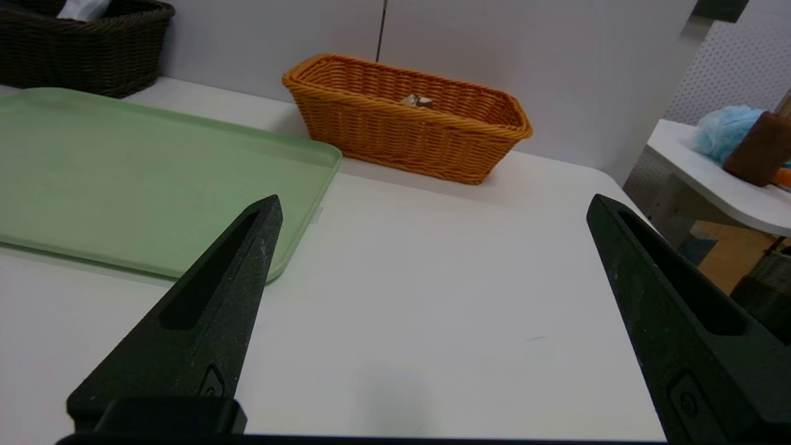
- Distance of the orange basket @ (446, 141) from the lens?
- About 45.7 centimeters
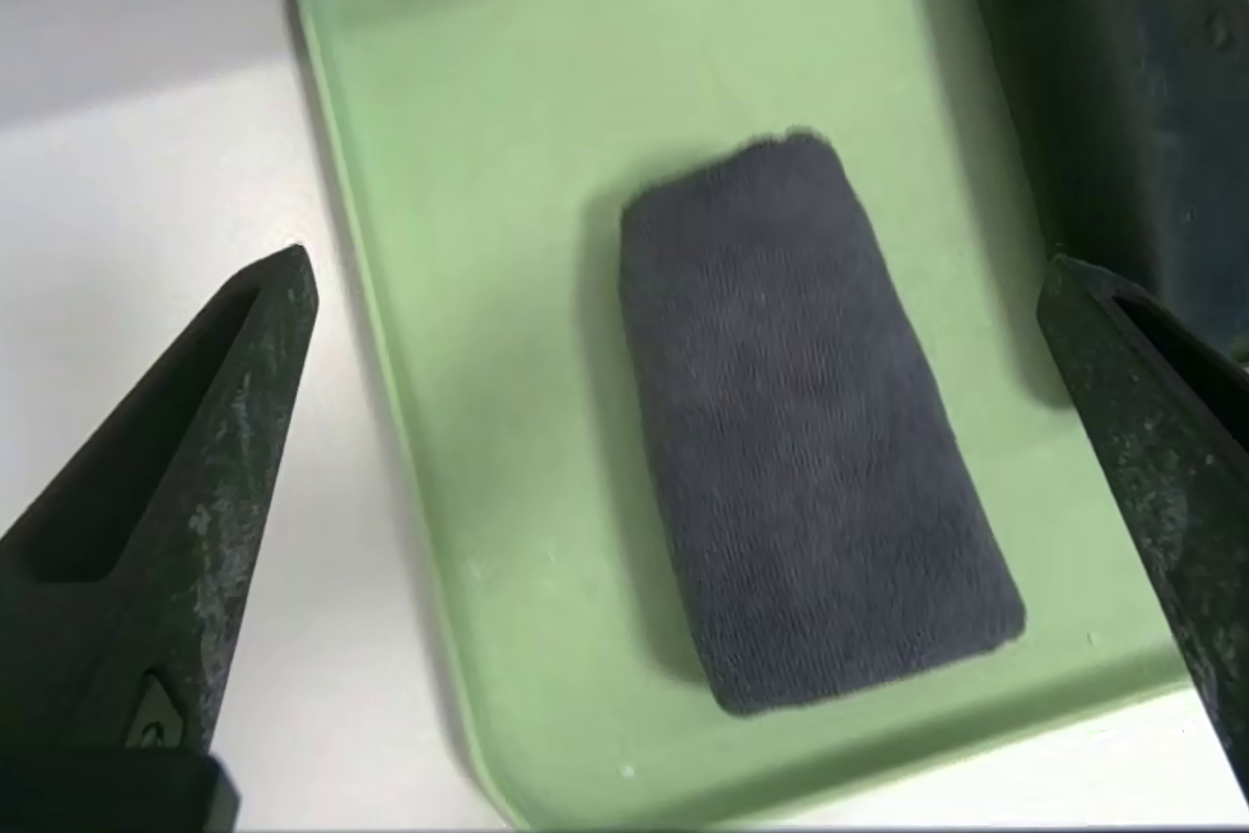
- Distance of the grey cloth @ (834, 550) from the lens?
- About 21.0 centimeters
